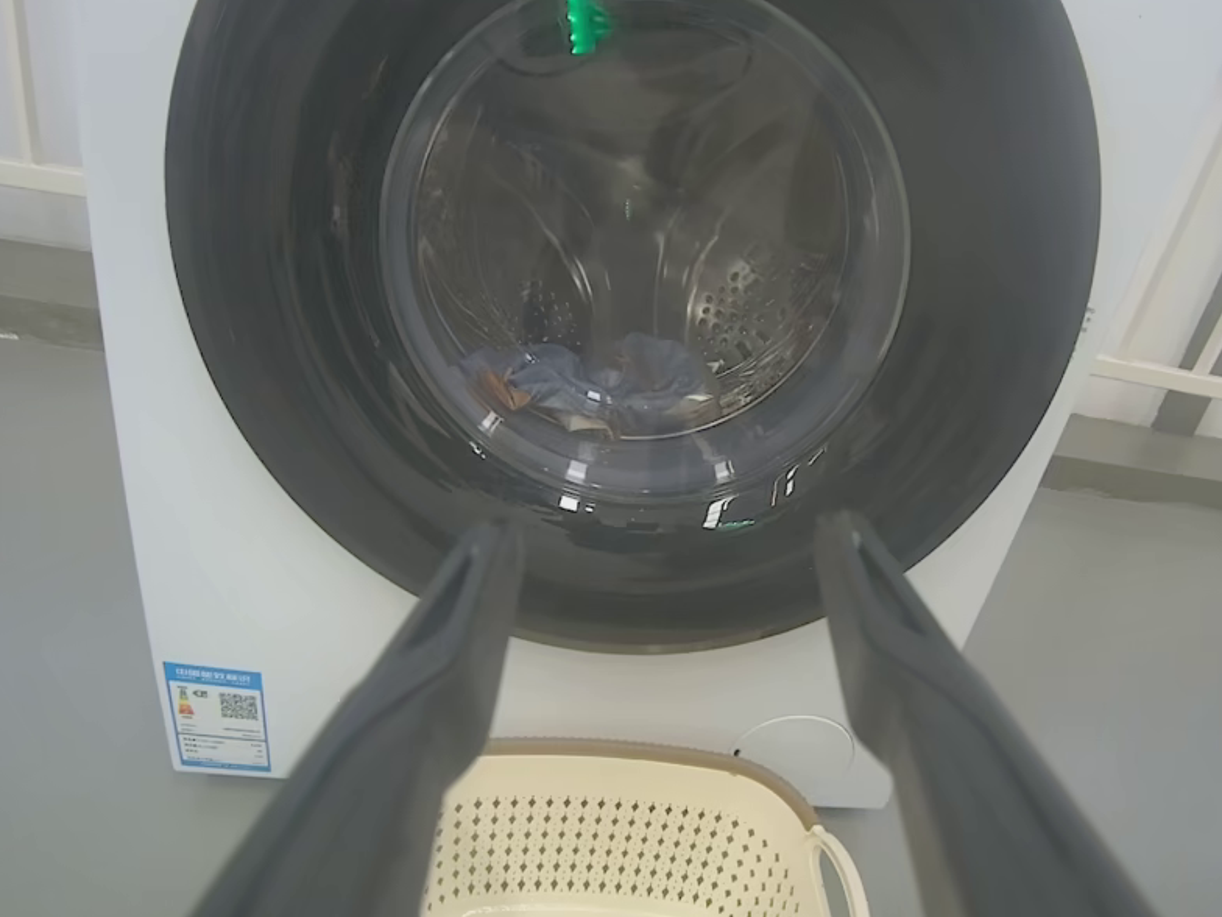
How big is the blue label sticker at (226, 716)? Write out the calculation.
Physical size: about 7.0 cm
Opposite edges: (171, 719), (265, 714)
Size in pixels = sqrt((265 - 171)^2 + (719 - 714)^2) = 94 px
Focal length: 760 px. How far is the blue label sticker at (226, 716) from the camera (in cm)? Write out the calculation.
Distance from the camera = focal length * physical size / size in pixels = 760 * 7.0 / 94 = 56.6 cm
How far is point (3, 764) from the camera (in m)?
0.560
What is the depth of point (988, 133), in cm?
37.6
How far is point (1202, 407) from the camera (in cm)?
170.6
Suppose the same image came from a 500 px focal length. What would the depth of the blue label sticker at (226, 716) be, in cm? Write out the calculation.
Distance from the camera = focal length * physical size / size in pixels = 500 * 7.0 / 94 = 37.2 cm
